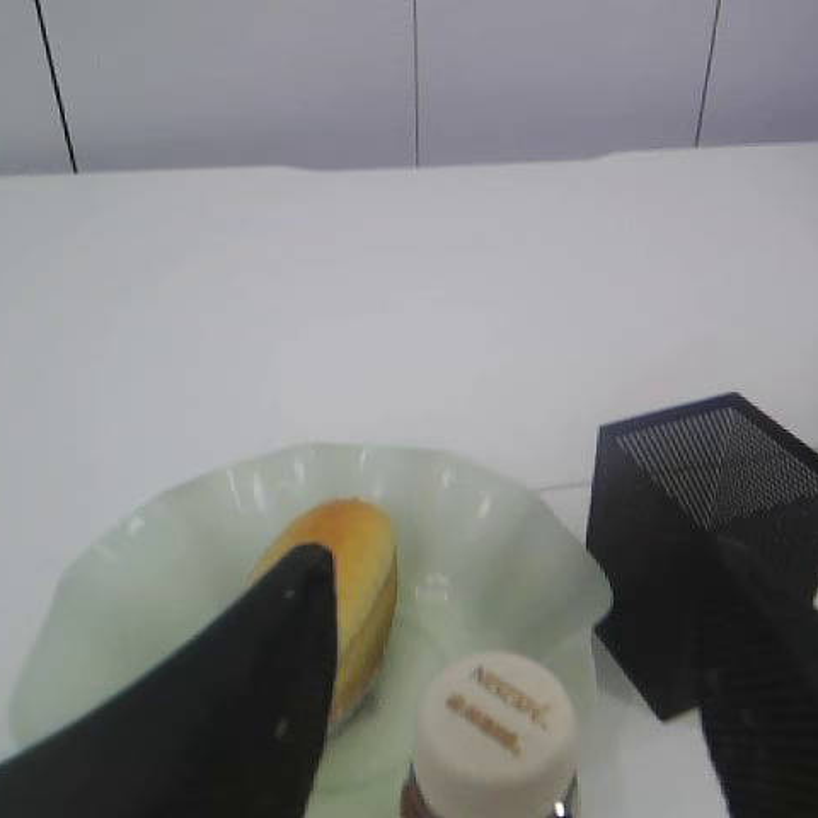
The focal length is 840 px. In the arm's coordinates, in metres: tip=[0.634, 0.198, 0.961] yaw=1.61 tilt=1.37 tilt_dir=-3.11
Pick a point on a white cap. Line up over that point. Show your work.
White cap: at (493, 757)
Spot straight below the gripper: (491, 810)
Gap right in the image ≈ 0.000 m
Gap up in the image ≈ 0.009 m
Image right, in the arm's axes = (cos(yaw), sin(yaw)) = (cos(1.61), sin(1.61)) = (-0.039, 0.999)
Image up, in the arm's axes = (-sin(yaw), cos(yaw)) = (-0.999, -0.039)
Move = gap right · image right + gap up · image up = 0.000 · (-0.039, 0.999) + 0.009 · (-0.999, -0.039) = (-0.009, 0.000) m
Goal = tip + move = (0.634, 0.198) + (-0.009, 0.000) = (0.625, 0.198) m
Distance to move = √((-0.009)² + 0.000²) = 0.009 m
Already lined up (within 0.02 m)? 0.009 < 0.02, so yes
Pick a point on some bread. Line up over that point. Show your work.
Bread: at (353, 529)
Spot straight below the gripper: (491, 810)
Gap right in the image ≈ -0.055 m
Gap up in the image ≈ 0.179 m
Image right, in the arm's axes = (cos(yaw), sin(yaw)) = (cos(1.61), sin(1.61)) = (-0.039, 0.999)
Image up, in the arm's axes = (-sin(yaw), cos(yaw)) = (-0.999, -0.039)
Move = gap right · image right + gap up · image up = -0.055 · (-0.039, 0.999) + 0.179 · (-0.999, -0.039) = (-0.177, -0.062) m
Goal = tip + move = (0.634, 0.198) + (-0.177, -0.062) = (0.457, 0.136) m
Distance to move = √((-0.177)² + (-0.062)²) = 0.188 m
Already lined up (within 0.02 m)? 0.188 ≥ 0.02, so no
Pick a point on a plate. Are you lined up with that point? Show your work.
Plate: at (493, 575)
Spot straight below the gripper: (491, 810)
Gap right in the image ≈ 0.007 m
Gap up in the image ≈ 0.192 m
Image right, in the arm's axes = (cos(yaw), sin(yaw)) = (cos(1.61), sin(1.61)) = (-0.039, 0.999)
Image up, in the arm's axes = (-sin(yaw), cos(yaw)) = (-0.999, -0.039)
Move = gap right · image right + gap up · image up = 0.007 · (-0.039, 0.999) + 0.192 · (-0.999, -0.039) = (-0.192, 0.000) m
Goal = tip + move = (0.634, 0.198) + (-0.192, 0.000) = (0.442, 0.198) m
Distance to move = √((-0.192)² + 0.000²) = 0.192 m
Lined up (within 0.02 m)? 0.192 ≥ 0.02, so no
